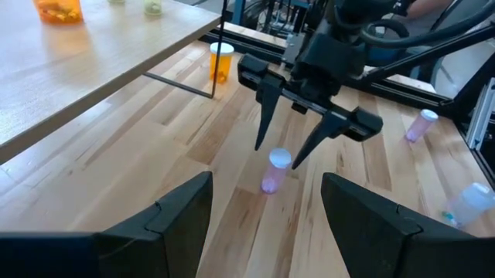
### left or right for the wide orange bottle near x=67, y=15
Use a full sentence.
Relative to the end effector, the wide orange bottle near x=67, y=15 falls on the left.

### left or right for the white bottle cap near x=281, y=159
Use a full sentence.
Relative to the end effector, the white bottle cap near x=281, y=159 falls on the right.

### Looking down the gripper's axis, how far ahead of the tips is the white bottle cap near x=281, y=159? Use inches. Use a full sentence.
To be level with the white bottle cap near x=281, y=159, the gripper must still advance 7in.

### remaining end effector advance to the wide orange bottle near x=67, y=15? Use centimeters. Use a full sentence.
Depth-wise, along the approach, the wide orange bottle near x=67, y=15 lies in front of the fingers by 19cm.

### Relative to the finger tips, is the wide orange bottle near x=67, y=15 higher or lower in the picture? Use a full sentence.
The wide orange bottle near x=67, y=15 is higher in the picture.

